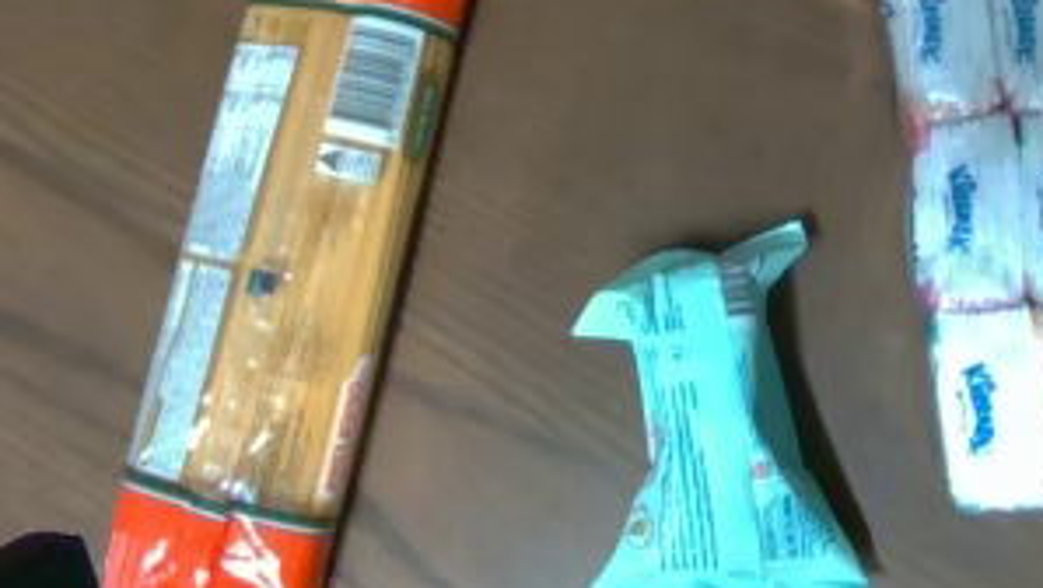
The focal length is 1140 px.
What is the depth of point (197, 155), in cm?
45.5
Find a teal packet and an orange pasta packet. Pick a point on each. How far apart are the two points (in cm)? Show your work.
Teal packet: pixel (736, 547), depth ≈ 34.4 cm
Orange pasta packet: pixel (341, 75), depth ≈ 40.5 cm
Difference in the image plane ≈ 20.1 cm
Depth difference = 40.5 - 34.4 = 6.1 cm
Straight-line distance = √(difference in the image plane² + depth difference²) = √(20.1² + 6.1²) = 21.0 cm
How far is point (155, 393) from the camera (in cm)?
40.2
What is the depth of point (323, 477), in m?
0.394
